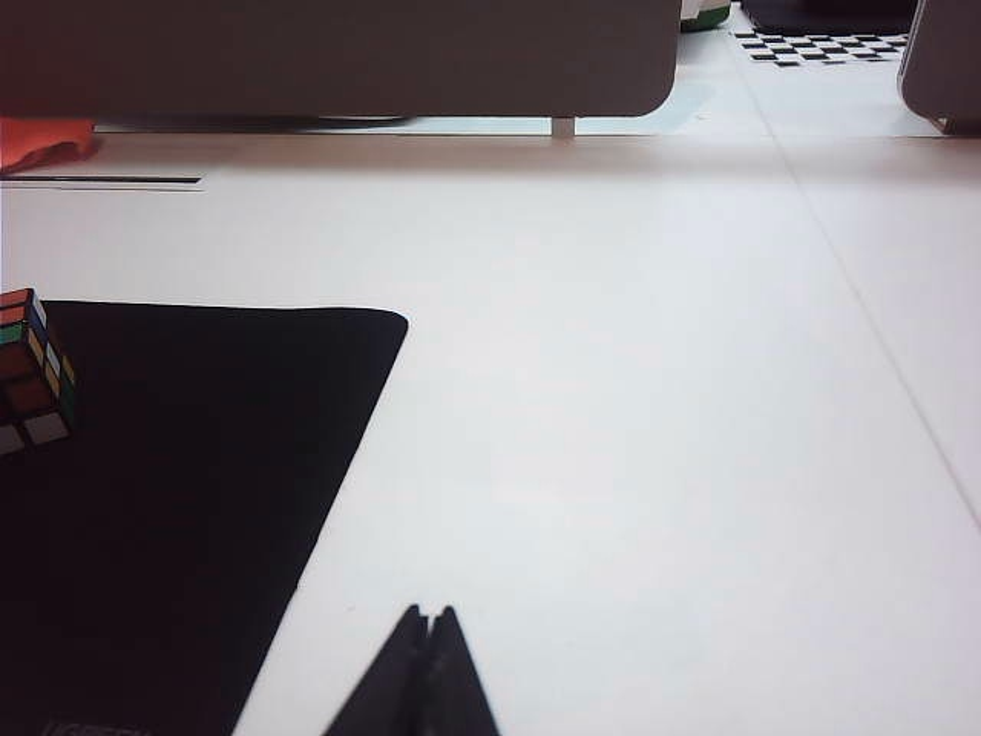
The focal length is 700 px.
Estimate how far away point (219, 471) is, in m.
0.32
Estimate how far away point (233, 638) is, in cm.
25.3
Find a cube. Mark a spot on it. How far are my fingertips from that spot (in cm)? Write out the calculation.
Where the fingertips would meet: at (434, 637), depth ≈ 9.6 cm
Cube: at (36, 368), depth ≈ 32.1 cm
Ahead = object depth − fingertip depth = 32.1 − 9.6 = 22.5 cm
Right of the fingertips ≈ -20.4 cm
Down from the fingertips ≈ -3.6 cm
Distance = √(ahead² + right² + down²) = √(22.5² + (-20.4)² + (-3.6)²) = 30.6 cm
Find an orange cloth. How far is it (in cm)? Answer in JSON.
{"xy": [28, 141], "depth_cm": 67.5}
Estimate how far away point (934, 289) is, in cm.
43.5
